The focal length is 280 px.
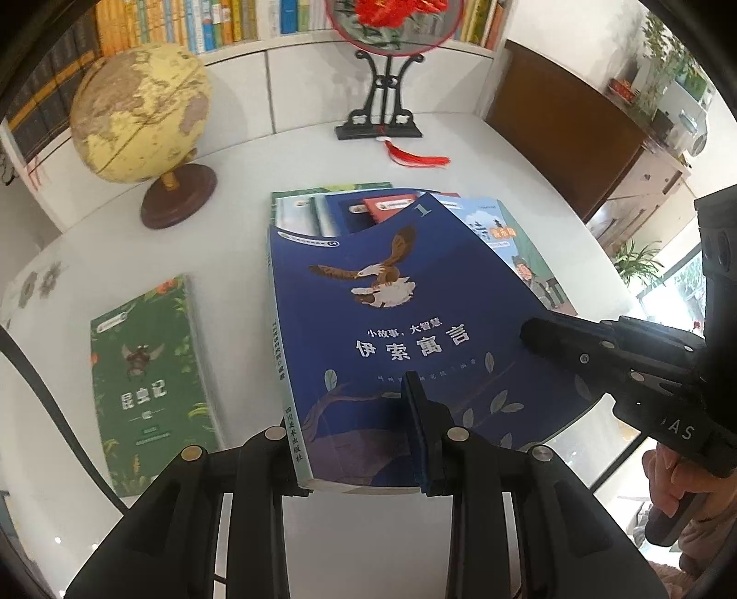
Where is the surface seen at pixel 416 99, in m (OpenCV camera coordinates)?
(0.106, -0.434, 0.469)

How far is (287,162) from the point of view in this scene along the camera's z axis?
1.270ft

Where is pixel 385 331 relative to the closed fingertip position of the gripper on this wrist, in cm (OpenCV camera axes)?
(1.2, -2.1, 3.0)

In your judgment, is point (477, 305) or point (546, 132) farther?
point (546, 132)

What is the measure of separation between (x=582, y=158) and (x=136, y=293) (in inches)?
30.01

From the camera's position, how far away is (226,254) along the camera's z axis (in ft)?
1.004

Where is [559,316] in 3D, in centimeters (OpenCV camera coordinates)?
(11.1, 0.6, 13.5)

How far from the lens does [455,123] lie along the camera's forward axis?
0.502 meters

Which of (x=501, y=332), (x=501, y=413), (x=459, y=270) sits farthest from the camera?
(x=459, y=270)

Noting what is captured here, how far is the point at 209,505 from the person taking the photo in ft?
0.180

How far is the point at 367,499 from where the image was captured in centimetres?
20.9

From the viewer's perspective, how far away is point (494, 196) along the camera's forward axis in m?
0.399

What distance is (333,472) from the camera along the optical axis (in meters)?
0.077

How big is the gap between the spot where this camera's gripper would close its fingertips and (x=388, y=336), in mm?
35

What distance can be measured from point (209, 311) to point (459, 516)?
0.971 feet

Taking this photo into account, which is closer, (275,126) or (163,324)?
(163,324)

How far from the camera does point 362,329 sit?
0.156 m

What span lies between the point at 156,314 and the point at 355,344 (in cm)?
25.1

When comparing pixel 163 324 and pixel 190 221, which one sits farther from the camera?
pixel 190 221

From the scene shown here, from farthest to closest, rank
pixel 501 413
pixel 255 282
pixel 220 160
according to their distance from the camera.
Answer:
pixel 220 160 > pixel 255 282 > pixel 501 413

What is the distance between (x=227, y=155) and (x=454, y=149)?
40.7 cm

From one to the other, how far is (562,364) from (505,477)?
0.273 ft

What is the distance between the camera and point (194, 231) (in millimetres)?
317

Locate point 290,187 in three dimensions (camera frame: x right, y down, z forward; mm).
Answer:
(-104, -168, 362)

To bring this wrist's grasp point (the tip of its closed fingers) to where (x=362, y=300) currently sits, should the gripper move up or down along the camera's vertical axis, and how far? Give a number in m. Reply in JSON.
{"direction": "up", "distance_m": 0.039}

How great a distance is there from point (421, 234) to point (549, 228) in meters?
0.313

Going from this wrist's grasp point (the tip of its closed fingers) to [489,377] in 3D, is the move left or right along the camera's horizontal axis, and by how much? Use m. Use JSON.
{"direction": "right", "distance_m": 0.065}
